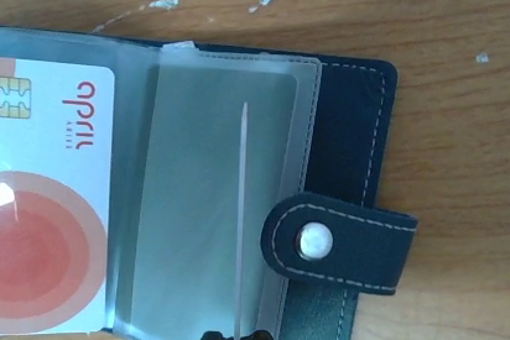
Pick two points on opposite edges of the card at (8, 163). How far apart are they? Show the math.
Real span ≈ 8.3 cm
Opposite edges: (8, 58), (8, 333)
Span in the image = 333 - 58 = 275 px
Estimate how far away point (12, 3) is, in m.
0.181
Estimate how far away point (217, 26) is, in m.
0.155
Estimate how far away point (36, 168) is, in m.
0.138
